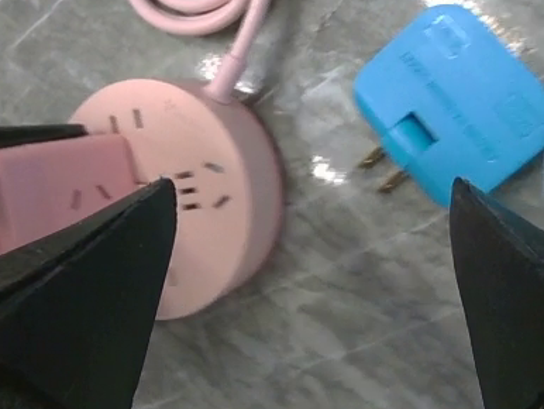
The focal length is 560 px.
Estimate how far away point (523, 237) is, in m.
0.102
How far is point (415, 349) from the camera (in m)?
0.217
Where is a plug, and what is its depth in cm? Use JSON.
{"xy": [457, 107], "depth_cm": 19.7}
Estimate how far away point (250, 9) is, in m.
0.228
